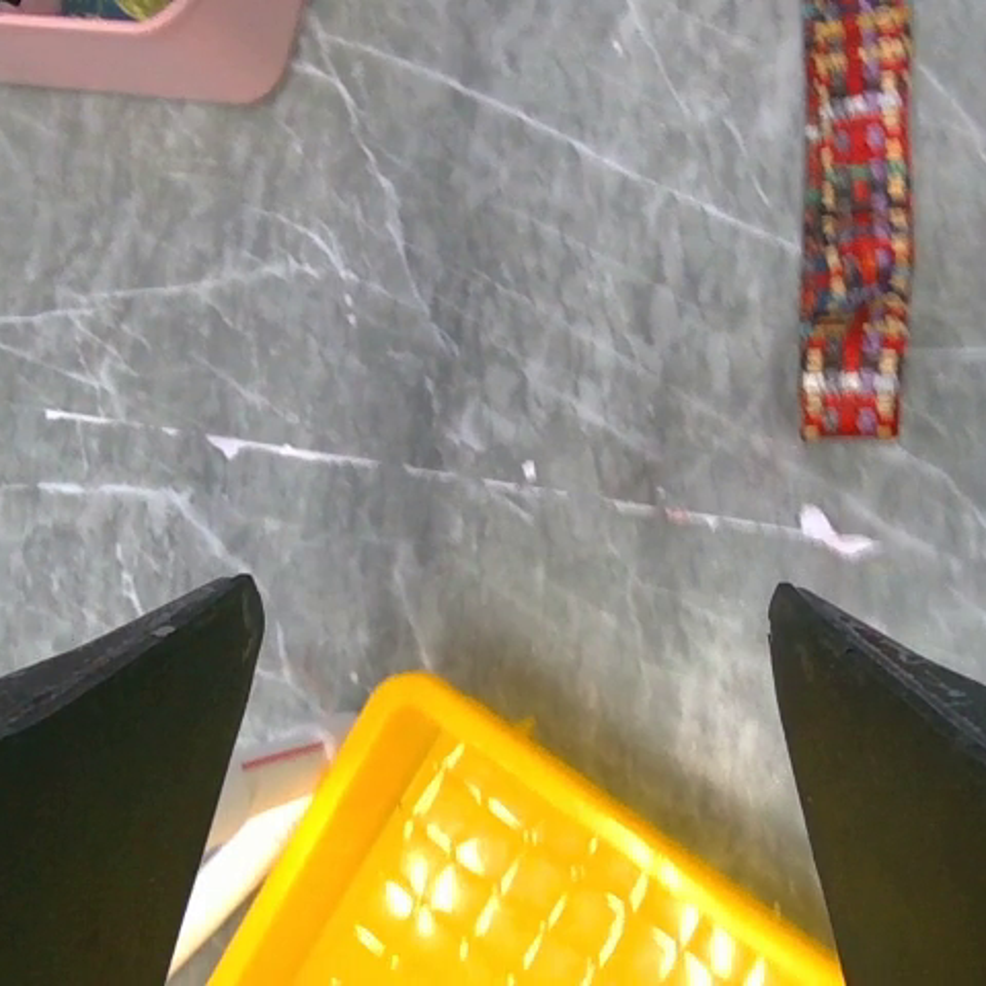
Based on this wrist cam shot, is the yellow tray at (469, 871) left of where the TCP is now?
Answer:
yep
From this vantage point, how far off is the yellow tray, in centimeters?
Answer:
39.0 cm
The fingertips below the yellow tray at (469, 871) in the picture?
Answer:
nope
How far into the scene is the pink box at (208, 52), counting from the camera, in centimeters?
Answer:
42.1 cm
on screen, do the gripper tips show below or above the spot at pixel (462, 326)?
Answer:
below
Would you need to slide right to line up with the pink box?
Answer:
nope
